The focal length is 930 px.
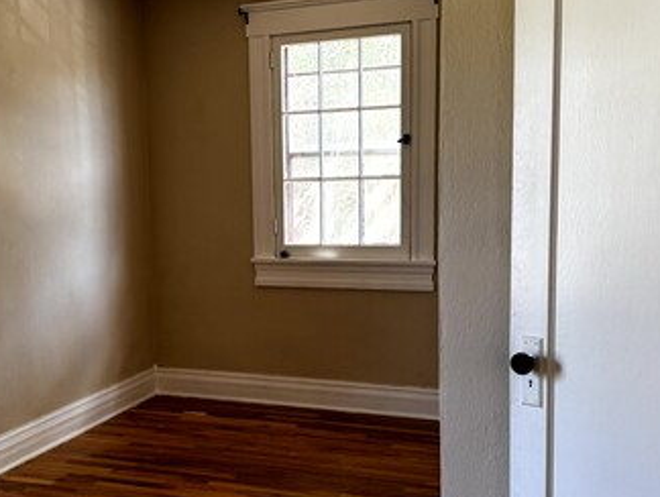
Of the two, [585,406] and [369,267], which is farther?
[369,267]

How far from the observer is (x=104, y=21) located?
16.7 ft

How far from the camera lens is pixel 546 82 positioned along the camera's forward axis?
2290 millimetres

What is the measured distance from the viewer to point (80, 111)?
192 inches

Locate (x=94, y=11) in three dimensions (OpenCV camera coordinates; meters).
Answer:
(-1.27, -1.28, 4.99)

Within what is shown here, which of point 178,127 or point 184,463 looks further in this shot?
point 178,127

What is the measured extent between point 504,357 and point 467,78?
0.72 meters

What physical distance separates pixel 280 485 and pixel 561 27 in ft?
8.11

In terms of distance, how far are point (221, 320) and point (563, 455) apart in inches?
134

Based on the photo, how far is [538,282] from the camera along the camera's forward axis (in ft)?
7.70

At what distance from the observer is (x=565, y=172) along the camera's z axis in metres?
2.29

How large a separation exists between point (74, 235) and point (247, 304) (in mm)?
1150

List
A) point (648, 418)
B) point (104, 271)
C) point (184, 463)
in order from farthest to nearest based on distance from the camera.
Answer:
1. point (104, 271)
2. point (184, 463)
3. point (648, 418)

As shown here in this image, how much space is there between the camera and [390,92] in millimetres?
5100

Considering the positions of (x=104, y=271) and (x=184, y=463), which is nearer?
(x=184, y=463)

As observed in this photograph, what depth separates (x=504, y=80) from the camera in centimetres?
243

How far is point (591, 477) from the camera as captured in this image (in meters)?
2.32

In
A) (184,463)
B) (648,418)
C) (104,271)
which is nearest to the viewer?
(648,418)

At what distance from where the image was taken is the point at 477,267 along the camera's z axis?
2496mm

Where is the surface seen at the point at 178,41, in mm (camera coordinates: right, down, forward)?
(-887, -1204, 5430)

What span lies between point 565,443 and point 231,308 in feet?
11.0

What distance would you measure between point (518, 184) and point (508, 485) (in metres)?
0.80

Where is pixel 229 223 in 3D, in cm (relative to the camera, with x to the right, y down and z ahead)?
(-59, -15, 545)
